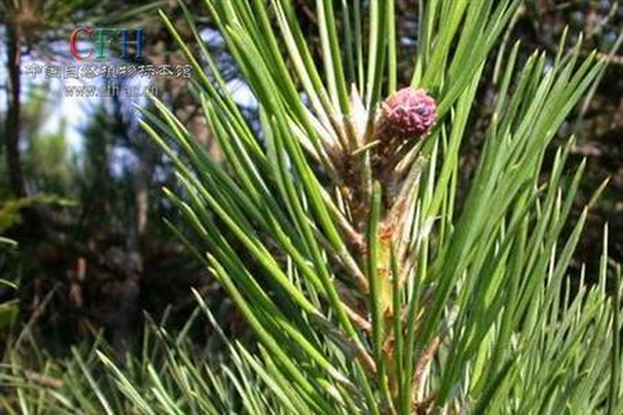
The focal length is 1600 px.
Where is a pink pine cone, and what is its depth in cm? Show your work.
Location: (407, 114)
Edges: (378, 130), (434, 100)
Apparent span = √((434 − 378)² + (130 − 100)²) = 64 px
Physical span ≈ 1.4 cm
Distance = focal length × physical span ÷ apparent span = 1600 × 1.4 ÷ 64 = 35.0 cm
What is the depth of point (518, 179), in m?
0.351
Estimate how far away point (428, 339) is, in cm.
36.5
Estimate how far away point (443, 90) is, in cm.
36.4
